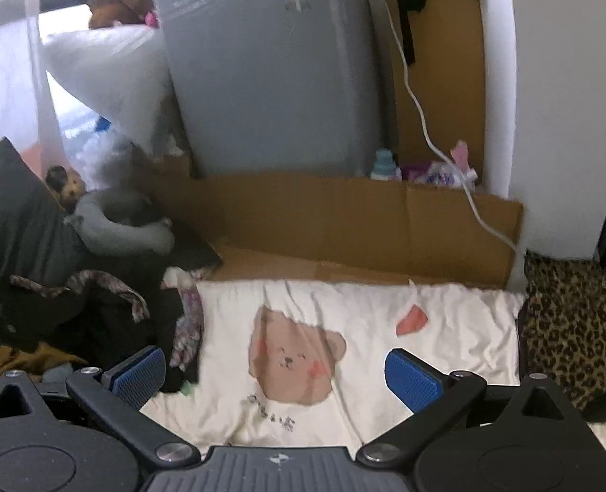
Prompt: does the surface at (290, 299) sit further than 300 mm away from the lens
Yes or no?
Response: yes

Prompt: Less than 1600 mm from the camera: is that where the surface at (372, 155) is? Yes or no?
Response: yes

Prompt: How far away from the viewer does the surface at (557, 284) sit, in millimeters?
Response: 544 mm

